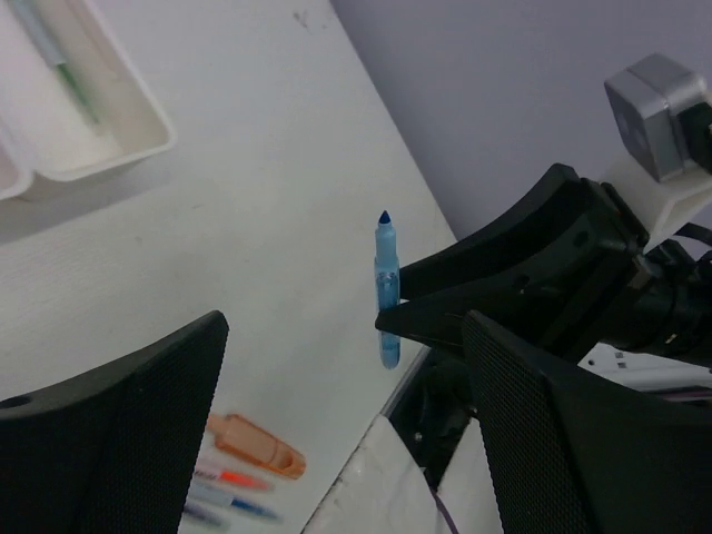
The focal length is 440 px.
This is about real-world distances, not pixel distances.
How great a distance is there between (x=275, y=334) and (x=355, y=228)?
0.608ft

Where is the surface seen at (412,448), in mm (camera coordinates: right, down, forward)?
(54, 197, 476)

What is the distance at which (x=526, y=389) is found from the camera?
100 mm

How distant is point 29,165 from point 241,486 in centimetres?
25.7

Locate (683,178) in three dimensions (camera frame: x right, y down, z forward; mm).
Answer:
(133, -38, 177)

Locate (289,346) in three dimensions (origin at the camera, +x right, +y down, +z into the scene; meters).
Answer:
(-0.068, 0.070, 0.401)

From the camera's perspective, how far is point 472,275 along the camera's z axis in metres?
0.245

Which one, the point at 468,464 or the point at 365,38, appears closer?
the point at 468,464

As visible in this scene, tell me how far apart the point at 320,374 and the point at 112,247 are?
0.697ft

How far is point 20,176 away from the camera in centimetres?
22.7

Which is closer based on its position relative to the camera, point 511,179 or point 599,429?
point 599,429

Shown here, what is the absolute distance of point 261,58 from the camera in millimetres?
491

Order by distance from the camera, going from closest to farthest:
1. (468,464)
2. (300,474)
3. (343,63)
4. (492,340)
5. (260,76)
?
1. (492,340)
2. (300,474)
3. (260,76)
4. (468,464)
5. (343,63)

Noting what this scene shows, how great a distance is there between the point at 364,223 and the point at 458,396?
0.236 m

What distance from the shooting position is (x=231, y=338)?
360mm

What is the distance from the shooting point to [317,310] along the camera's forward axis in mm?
441

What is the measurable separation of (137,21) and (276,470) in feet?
1.329

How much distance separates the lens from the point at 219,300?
1.186 ft

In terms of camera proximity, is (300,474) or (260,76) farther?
(260,76)

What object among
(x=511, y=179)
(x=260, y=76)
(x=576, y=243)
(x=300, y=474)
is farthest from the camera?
(x=511, y=179)

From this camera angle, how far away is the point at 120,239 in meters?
0.316

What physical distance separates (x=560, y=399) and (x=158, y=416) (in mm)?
93

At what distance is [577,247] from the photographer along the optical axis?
0.616 feet
